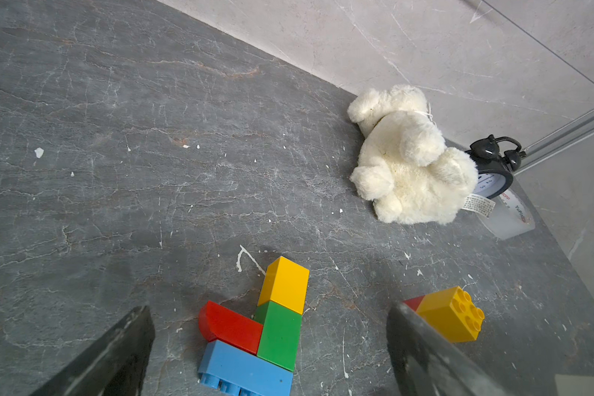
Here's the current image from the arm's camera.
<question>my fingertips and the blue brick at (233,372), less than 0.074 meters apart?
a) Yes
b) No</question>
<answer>b) No</answer>
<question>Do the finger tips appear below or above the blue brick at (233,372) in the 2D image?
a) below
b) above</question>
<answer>b) above</answer>
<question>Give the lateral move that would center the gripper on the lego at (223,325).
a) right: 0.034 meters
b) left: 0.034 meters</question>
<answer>b) left: 0.034 meters</answer>
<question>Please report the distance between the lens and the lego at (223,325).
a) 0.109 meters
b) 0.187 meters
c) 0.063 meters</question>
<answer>b) 0.187 meters</answer>
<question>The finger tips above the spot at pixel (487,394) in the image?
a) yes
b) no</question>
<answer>a) yes</answer>
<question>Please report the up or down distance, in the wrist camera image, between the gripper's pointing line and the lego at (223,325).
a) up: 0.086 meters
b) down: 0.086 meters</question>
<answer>b) down: 0.086 meters</answer>
